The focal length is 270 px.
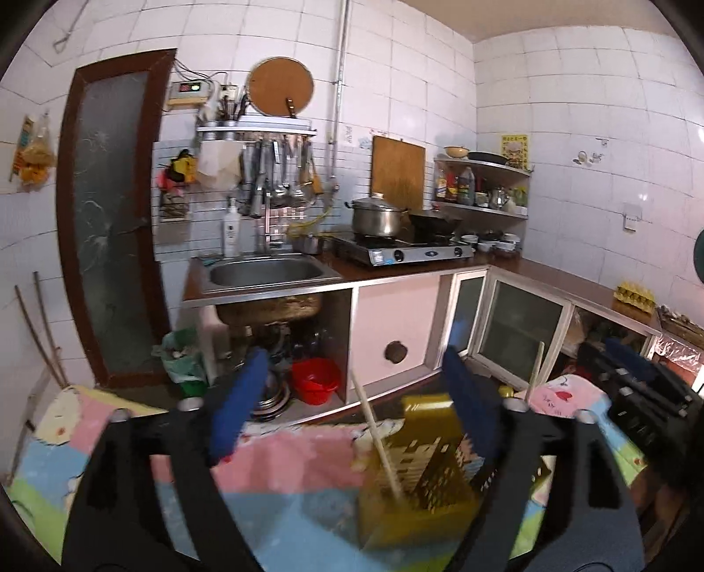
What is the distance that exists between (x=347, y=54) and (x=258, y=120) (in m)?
0.74

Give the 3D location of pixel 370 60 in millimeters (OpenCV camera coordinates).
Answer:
(115, -1393, 1304)

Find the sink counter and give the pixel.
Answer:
(269, 275)

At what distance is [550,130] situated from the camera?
1.35 meters

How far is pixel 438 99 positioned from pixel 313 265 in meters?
1.60

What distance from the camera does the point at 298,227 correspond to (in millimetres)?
1389

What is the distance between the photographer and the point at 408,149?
161.7 cm

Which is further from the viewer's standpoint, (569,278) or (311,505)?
(569,278)

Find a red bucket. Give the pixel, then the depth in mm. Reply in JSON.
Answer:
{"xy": [315, 381], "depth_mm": 1188}

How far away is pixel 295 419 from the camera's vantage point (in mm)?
1061

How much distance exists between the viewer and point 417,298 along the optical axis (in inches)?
51.63

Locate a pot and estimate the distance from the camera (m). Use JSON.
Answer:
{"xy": [379, 218], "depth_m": 1.212}

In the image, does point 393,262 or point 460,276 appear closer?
point 393,262

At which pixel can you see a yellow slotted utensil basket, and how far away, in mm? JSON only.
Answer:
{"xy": [423, 467], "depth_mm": 215}

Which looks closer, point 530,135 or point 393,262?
point 393,262

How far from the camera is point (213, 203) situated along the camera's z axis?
1.18m

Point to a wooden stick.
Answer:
[376, 437]

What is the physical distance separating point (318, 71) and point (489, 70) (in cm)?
159.1

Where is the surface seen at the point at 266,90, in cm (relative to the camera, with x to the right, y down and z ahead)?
(-43.7, -96.5, 109.2)

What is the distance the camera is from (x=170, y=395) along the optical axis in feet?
3.80

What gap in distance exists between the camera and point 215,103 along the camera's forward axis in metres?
0.99

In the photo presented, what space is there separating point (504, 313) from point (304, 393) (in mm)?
1183
